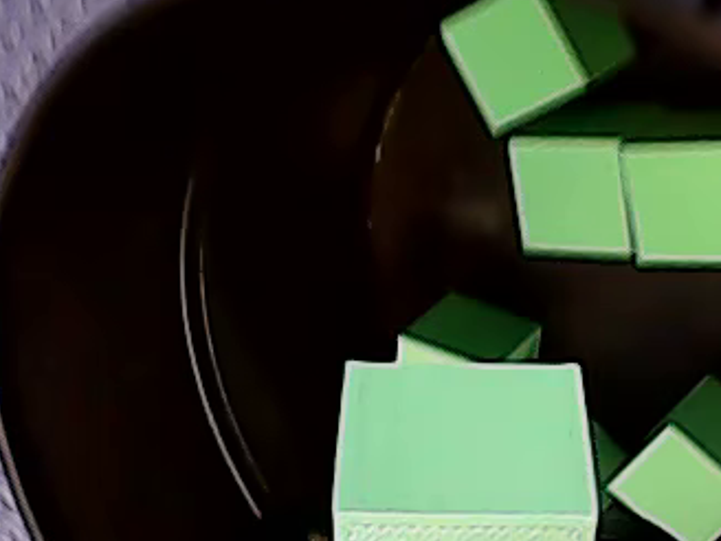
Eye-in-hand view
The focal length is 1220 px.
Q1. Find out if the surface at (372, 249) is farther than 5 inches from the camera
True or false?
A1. True

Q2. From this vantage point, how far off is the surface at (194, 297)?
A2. About 9.6 inches.

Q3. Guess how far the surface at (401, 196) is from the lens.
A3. 9.9 inches.

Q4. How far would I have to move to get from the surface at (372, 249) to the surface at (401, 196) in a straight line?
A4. The distance is about 0.5 inches.

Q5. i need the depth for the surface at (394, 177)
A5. 9.9 inches from the camera.

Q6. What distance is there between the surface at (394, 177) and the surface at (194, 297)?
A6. About 1.9 inches, straight-line.

